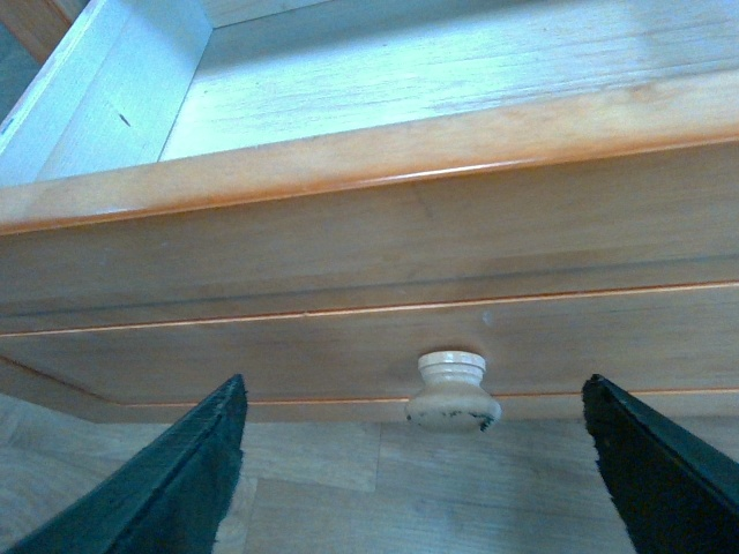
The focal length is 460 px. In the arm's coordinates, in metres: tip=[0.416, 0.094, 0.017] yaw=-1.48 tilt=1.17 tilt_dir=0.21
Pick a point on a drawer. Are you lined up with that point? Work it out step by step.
Drawer: at (239, 179)
Going straight down, the gripper lands at: (423, 417)
Gap right in the picture ~ -0.019 m
Gap up in the picture ~ 0.021 m
Picture right, in the arm's axes = (cos(yaw), sin(yaw)) = (cos(-1.48), sin(-1.48)) = (0.091, -0.996)
Picture up, in the arm's axes = (-sin(yaw), cos(yaw)) = (0.996, 0.091)
Move = gap right * picture right + gap up * picture up = -0.019 * (0.091, -0.996) + 0.021 * (0.996, 0.091) = (0.019, 0.021) m
Goal = tip + move = (0.416, 0.094) + (0.019, 0.021) = (0.435, 0.115) m
Length of the move = sqrt(0.019**2 + 0.021**2) = 0.028 m
Lined up (within 0.02 m)? 0.028 >= 0.02, so no
